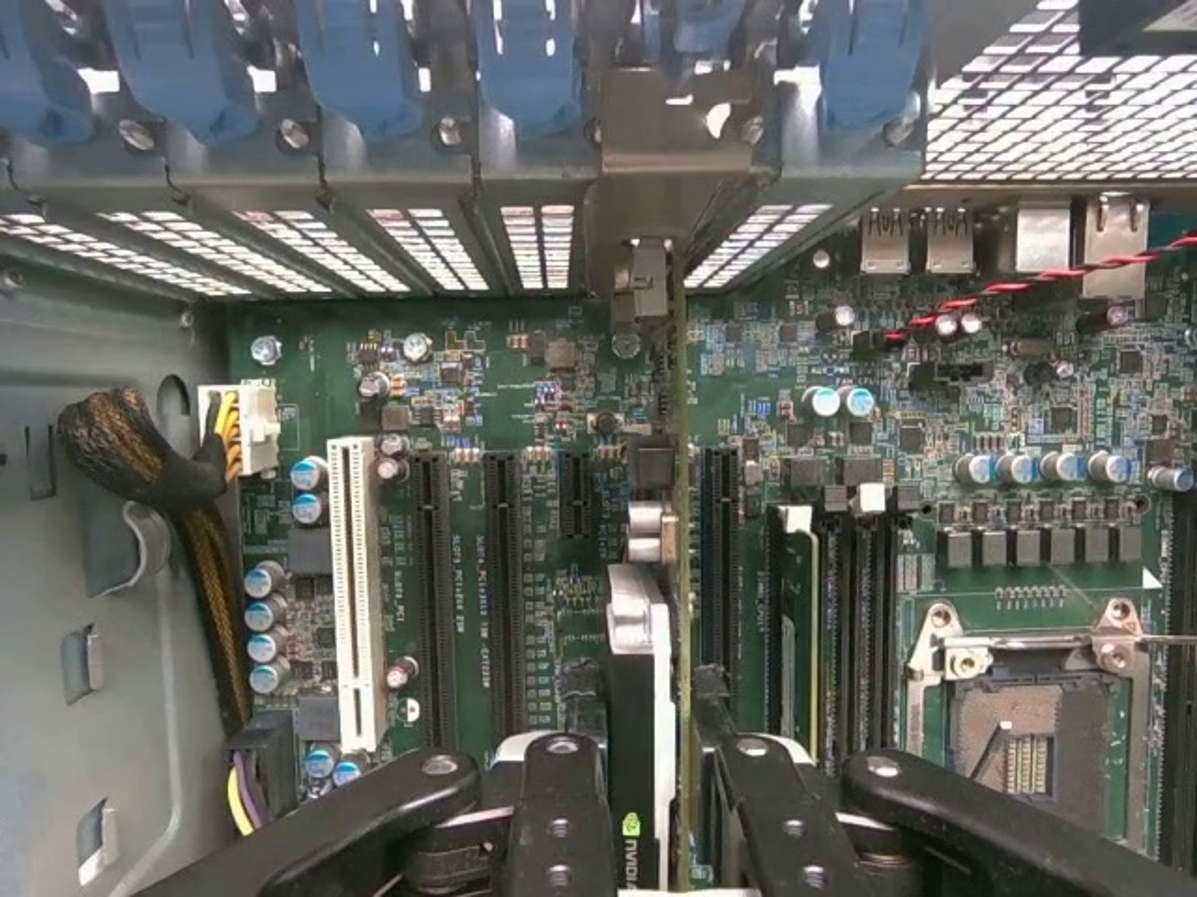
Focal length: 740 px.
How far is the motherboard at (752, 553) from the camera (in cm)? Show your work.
Physical span ≈ 27.6 cm
Edges: (244, 551), (1174, 555)
Span in the image = √((1174 − 244)² + (555 − 551)²) = 930 px
Depth = focal length × physical span ÷ span in the image = 740 × 27.6 ÷ 930 = 22.0 cm
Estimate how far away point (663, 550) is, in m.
0.152
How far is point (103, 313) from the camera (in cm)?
16.0
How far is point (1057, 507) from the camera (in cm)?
21.8
